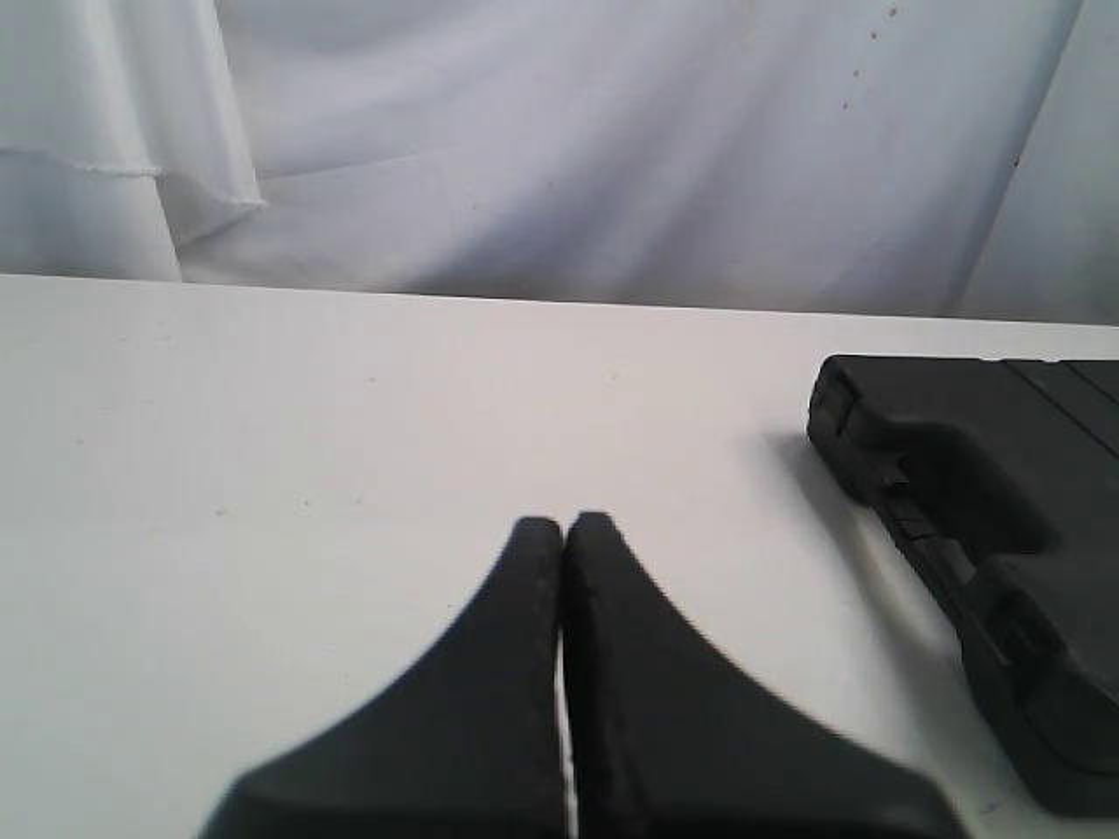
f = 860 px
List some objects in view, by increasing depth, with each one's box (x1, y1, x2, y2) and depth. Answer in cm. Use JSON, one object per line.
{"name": "black plastic case", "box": [808, 357, 1119, 816], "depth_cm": 40.6}
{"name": "white curtain", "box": [0, 0, 1119, 322], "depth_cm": 85.8}

